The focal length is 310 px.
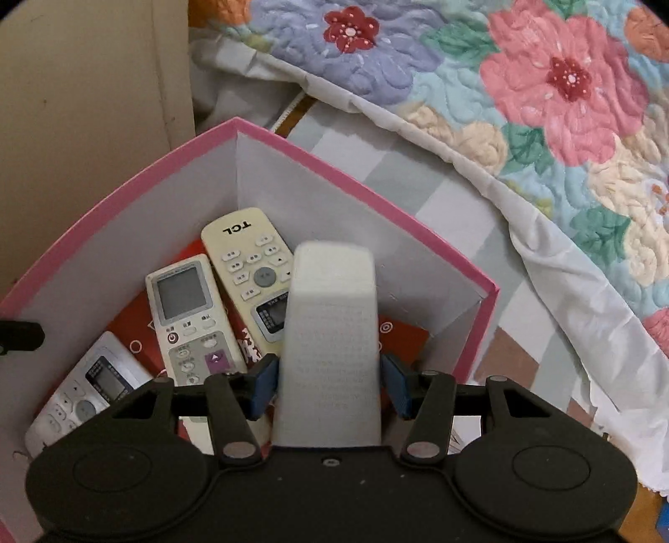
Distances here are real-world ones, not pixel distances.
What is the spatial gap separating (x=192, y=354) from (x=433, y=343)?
16.1 centimetres

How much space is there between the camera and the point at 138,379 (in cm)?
17.1

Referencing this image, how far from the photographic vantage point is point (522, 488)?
3.9cm

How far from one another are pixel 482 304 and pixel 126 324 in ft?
0.788

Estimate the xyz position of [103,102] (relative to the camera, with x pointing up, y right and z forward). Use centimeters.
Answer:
(13.8, -17.2, 15.0)

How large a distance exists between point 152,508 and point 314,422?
89 mm

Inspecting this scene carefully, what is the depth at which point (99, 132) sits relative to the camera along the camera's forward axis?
6.50 inches

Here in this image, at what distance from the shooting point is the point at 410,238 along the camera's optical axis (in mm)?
171

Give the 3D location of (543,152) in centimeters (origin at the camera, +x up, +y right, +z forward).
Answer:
(11.8, 18.1, 20.4)

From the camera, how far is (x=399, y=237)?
0.573ft

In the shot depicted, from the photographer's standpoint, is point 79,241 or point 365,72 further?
point 365,72

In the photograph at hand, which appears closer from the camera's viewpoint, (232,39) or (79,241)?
(79,241)

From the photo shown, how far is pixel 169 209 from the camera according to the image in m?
0.183

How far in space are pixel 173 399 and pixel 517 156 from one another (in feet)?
0.954

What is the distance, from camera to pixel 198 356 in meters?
0.183

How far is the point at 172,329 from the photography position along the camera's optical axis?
0.613 ft

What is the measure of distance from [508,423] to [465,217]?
0.864 feet

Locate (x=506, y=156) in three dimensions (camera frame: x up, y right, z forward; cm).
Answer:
(11.5, 15.0, 22.3)

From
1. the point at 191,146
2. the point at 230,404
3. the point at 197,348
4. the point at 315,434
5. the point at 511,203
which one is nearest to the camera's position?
the point at 230,404

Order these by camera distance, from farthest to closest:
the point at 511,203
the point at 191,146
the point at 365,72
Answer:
the point at 511,203 → the point at 365,72 → the point at 191,146

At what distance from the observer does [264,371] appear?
11.7cm

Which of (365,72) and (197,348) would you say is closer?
(197,348)

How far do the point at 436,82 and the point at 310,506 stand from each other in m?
0.285
